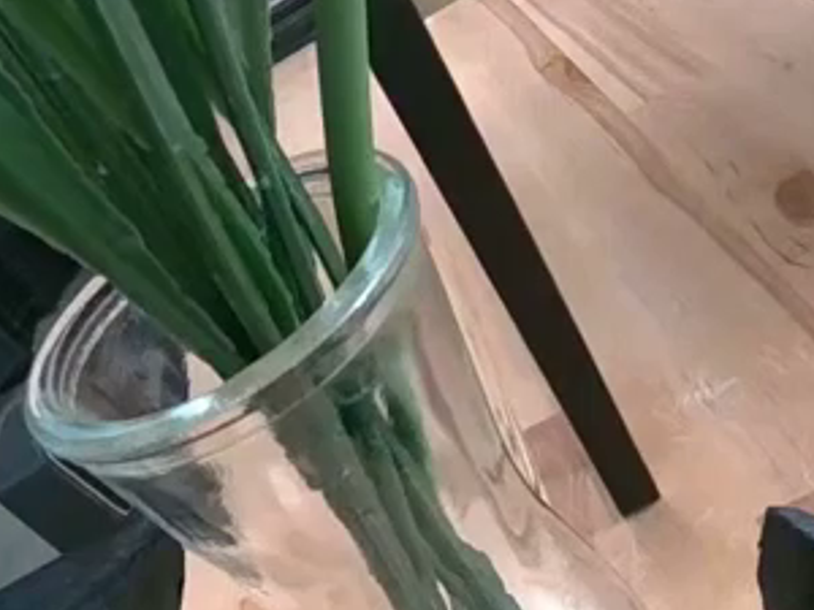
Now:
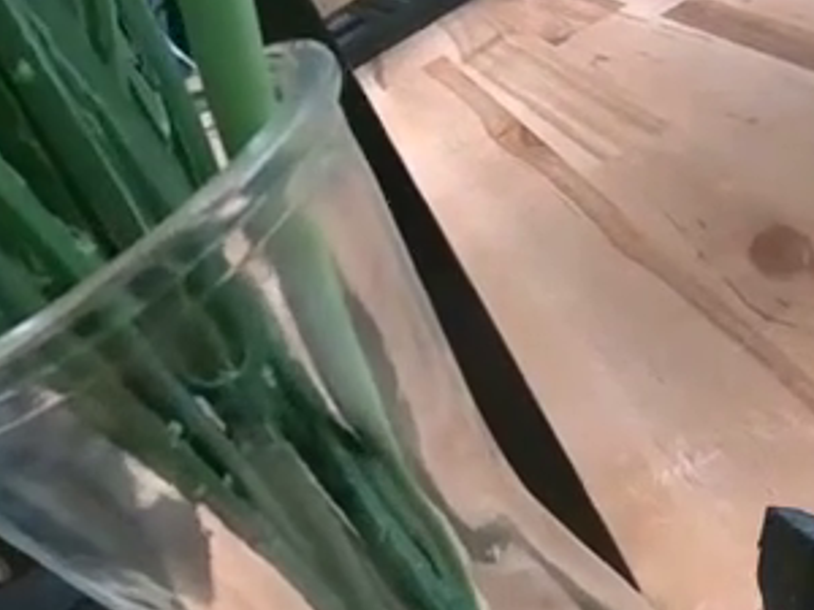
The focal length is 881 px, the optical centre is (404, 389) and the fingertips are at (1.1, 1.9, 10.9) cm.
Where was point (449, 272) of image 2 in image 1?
[498, 198]
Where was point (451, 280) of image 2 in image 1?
[501, 207]
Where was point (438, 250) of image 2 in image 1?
[488, 178]
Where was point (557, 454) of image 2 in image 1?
[597, 380]
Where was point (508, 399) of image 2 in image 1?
[559, 335]
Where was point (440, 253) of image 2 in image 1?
[490, 180]
